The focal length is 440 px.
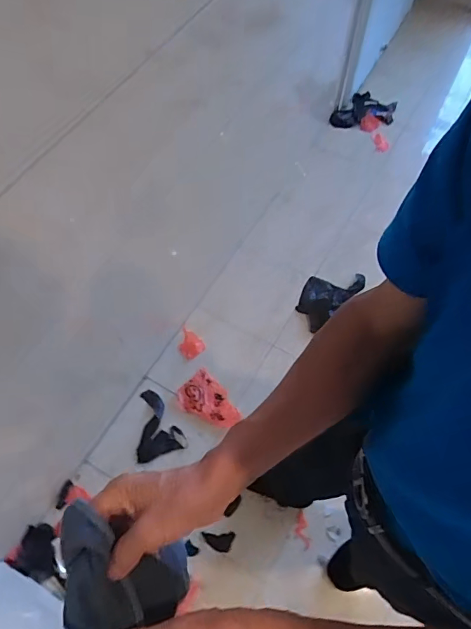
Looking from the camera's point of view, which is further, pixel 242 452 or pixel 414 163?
pixel 414 163

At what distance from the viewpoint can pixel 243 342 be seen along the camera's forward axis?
146.3 centimetres

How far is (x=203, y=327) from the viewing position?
4.917ft

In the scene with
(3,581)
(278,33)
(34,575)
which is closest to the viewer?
(3,581)

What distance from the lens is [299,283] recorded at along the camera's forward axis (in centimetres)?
152.5

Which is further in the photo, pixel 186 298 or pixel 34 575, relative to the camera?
pixel 186 298

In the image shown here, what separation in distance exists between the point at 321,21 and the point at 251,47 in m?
0.30

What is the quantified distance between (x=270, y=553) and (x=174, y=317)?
0.77 metres

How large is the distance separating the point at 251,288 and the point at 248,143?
554 millimetres

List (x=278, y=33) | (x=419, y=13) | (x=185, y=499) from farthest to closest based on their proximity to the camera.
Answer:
1. (x=419, y=13)
2. (x=278, y=33)
3. (x=185, y=499)

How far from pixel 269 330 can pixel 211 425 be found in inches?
14.20

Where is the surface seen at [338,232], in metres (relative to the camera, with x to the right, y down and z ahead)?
(0.365, -0.291, 1.574)

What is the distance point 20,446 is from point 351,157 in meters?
1.46

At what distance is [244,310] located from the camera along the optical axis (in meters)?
1.51

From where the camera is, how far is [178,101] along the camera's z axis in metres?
1.37

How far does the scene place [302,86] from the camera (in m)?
1.63

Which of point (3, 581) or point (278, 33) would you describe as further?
point (278, 33)

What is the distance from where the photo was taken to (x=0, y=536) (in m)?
1.13

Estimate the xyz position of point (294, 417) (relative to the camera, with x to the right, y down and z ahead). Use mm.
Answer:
(53, 92, 395)

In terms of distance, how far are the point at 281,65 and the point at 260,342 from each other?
0.95 m

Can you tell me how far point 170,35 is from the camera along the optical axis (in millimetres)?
1143

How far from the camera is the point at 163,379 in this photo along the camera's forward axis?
141.0 cm

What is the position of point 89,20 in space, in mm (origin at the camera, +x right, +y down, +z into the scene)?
(-311, -628, 943)
